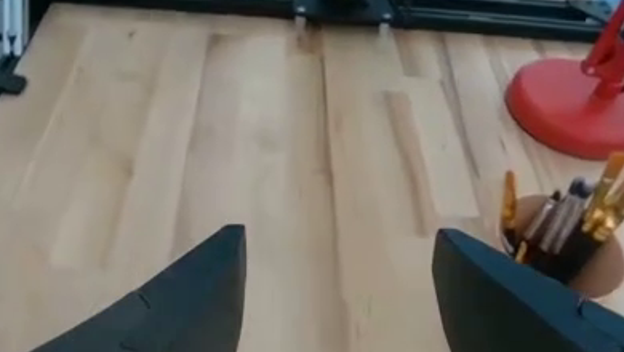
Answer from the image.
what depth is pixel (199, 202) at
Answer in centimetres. Estimated at 45.5 cm.
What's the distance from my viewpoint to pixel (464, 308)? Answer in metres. I'd estimate 0.091 m.
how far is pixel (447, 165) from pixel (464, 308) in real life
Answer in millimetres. Close to 444 mm.
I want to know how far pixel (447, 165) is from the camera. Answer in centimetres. Maybe 52.0 cm.
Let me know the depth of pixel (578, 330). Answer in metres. Pixel (578, 330) sits about 0.066 m away.
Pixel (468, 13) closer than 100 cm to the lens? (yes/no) yes
